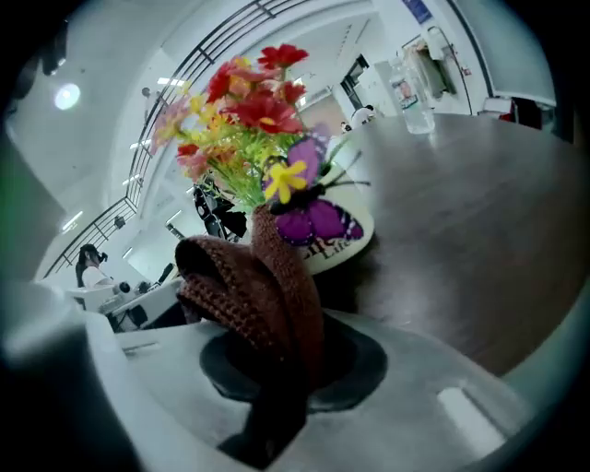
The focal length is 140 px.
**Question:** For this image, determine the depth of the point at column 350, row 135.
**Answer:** Maybe 72.7 cm.

